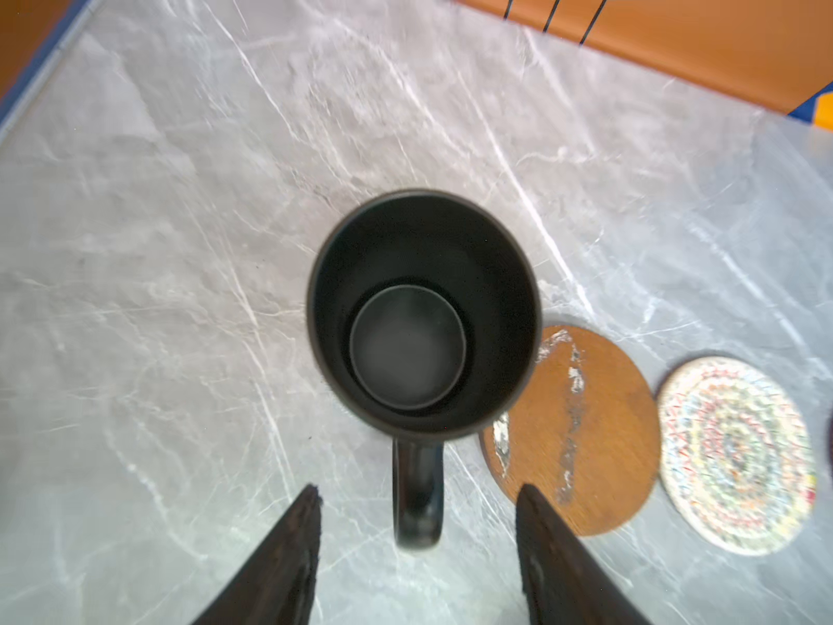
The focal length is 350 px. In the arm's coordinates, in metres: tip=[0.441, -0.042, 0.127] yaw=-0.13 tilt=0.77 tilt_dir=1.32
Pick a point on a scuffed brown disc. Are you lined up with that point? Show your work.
Scuffed brown disc: at (576, 441)
Going straight down, the gripper lands at: (407, 489)
Gap right in the image ≈ 0.105 m
Gap up in the image ≈ 0.010 m
Image right, in the arm's axes = (cos(yaw), sin(yaw)) = (cos(-0.13), sin(-0.13)) = (0.992, -0.130)
Image up, in the arm's axes = (-sin(yaw), cos(yaw)) = (0.130, 0.992)
Move = gap right * image right + gap up * image up = 0.105 * (0.992, -0.130) + 0.010 * (0.130, 0.992) = (0.105, -0.004) m
New position = tip + move = (0.441, -0.042) + (0.105, -0.004) = (0.546, -0.046) m
Length of the move = sqrt(0.105^2 + (-0.004)^2) = 0.105 m
Lined up (within 0.02 m)? 0.105 >= 0.02, so no
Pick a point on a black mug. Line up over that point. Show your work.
Black mug: at (424, 300)
Going straight down, the gripper lands at: (407, 489)
Gap right in the image ≈ 0.016 m
Gap up in the image ≈ 0.086 m
Image right, in the arm's axes = (cos(yaw), sin(yaw)) = (cos(-0.13), sin(-0.13)) = (0.992, -0.130)
Image up, in the arm's axes = (-sin(yaw), cos(yaw)) = (0.130, 0.992)
Move = gap right * image right + gap up * image up = 0.016 * (0.992, -0.130) + 0.086 * (0.130, 0.992) = (0.027, 0.083) m
New position = tip + move = (0.441, -0.042) + (0.027, 0.083) = (0.468, 0.041) m
Length of the move = sqrt(0.027^2 + 0.083^2) = 0.087 m
Lined up before moving (within 0.02 m)? 0.087 >= 0.02, so no
